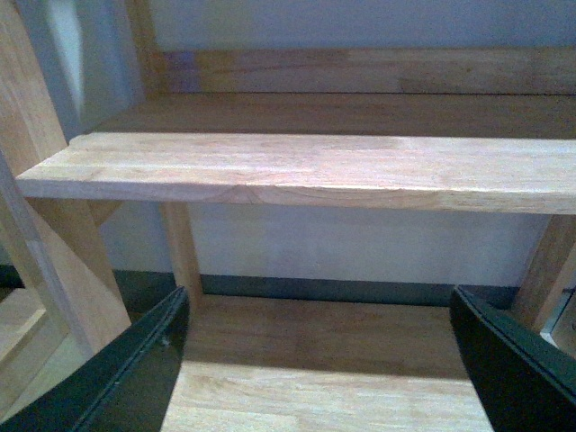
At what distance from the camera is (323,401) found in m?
0.550

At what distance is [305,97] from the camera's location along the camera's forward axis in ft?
1.573

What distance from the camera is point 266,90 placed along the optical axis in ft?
1.663

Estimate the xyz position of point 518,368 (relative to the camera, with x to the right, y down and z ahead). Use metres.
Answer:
(0.047, 0.030, 0.072)

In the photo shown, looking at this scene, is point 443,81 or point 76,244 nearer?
point 76,244

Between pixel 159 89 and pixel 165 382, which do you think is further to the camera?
pixel 159 89

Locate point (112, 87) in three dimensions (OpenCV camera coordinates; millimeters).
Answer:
(-224, -169, 455)

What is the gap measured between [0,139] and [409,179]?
0.307 m

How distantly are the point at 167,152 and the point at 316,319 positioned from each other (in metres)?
0.469

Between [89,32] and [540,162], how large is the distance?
48.9 cm

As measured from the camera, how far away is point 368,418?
51.6 cm

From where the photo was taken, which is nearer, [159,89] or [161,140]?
[161,140]

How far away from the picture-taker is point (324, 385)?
57.3 cm

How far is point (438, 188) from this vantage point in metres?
0.252

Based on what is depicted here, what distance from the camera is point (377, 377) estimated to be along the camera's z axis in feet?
1.892

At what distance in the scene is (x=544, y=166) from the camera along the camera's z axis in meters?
0.282

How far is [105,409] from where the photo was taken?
0.061 m

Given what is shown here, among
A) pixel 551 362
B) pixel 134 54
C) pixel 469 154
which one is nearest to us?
pixel 551 362

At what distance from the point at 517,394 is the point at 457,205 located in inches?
7.97

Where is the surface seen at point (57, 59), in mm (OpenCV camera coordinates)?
(-240, -166, 368)

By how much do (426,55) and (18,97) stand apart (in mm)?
450

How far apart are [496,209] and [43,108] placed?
37.1 centimetres

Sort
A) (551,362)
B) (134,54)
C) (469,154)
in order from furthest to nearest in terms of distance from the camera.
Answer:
(134,54) → (469,154) → (551,362)
